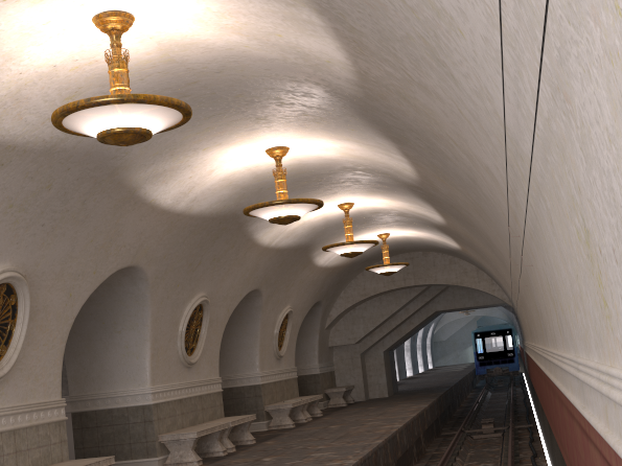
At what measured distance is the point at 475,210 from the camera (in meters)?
10.6

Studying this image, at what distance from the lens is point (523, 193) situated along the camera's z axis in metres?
4.71

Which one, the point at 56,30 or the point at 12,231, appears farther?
the point at 12,231

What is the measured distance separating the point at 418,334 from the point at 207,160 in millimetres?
43562

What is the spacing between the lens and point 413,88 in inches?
248

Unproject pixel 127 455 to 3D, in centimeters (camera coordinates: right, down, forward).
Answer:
(-271, 327, 1354)

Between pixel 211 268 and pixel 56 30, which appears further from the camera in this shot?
pixel 211 268

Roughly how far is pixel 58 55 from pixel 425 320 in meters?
22.0

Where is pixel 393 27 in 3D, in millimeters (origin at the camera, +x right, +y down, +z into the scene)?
(441, -1092, 5004)

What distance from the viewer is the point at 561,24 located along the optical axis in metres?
1.87

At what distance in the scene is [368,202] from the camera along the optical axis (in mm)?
16304

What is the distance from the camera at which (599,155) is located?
1.96 meters

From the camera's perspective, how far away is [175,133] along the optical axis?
9.98 m

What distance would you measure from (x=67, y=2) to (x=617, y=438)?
5.12 meters

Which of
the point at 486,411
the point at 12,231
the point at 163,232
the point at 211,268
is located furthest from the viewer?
the point at 486,411

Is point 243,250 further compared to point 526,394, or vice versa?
point 526,394

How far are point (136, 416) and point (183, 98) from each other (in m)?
6.17

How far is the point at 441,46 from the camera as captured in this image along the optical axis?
170 inches

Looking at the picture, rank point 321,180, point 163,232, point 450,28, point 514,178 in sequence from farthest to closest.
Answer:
point 321,180 > point 163,232 > point 514,178 > point 450,28

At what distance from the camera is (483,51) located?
3.35m

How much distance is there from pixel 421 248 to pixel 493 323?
4029cm

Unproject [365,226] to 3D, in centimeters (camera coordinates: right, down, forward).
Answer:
(113, -14, 1933)

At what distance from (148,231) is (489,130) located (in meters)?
8.00
